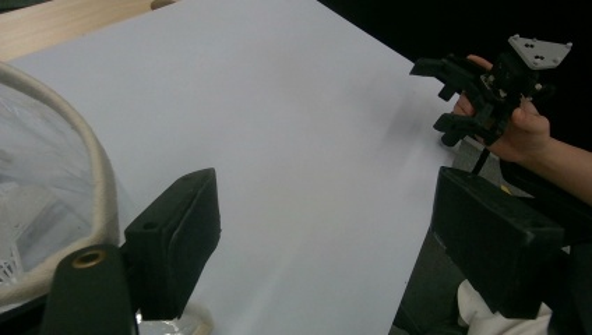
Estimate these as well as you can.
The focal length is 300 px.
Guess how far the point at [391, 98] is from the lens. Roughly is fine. 0.51 metres
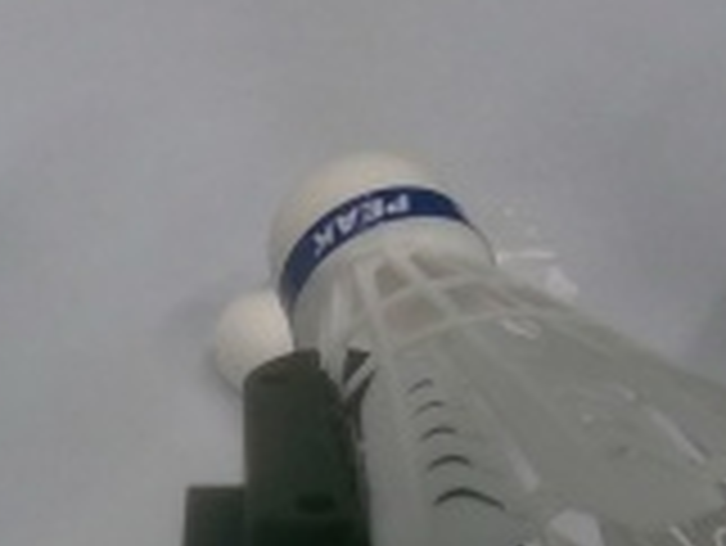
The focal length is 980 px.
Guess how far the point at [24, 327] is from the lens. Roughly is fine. 0.22 metres
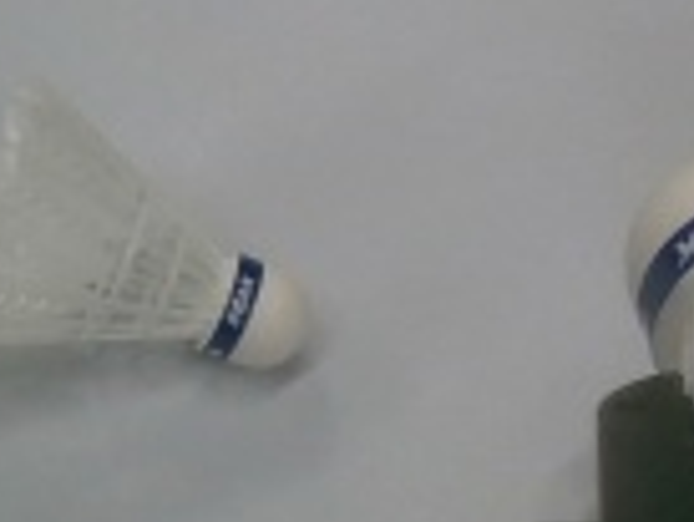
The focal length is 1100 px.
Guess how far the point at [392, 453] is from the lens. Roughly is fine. 0.28 metres
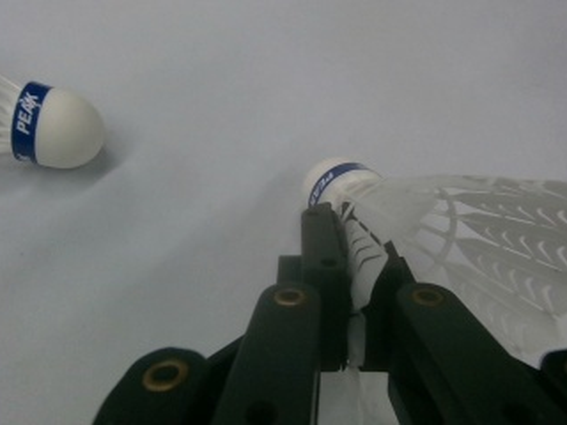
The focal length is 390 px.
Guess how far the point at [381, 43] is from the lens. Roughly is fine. 0.19 metres
